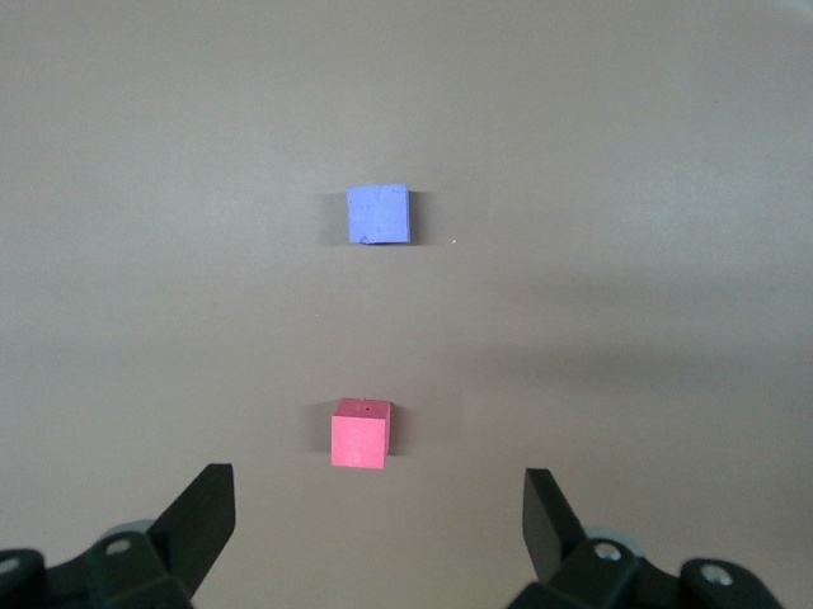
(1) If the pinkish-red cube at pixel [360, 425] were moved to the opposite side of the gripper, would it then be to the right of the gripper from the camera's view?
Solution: yes
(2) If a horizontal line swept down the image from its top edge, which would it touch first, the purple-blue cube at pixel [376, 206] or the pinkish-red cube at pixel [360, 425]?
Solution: the purple-blue cube
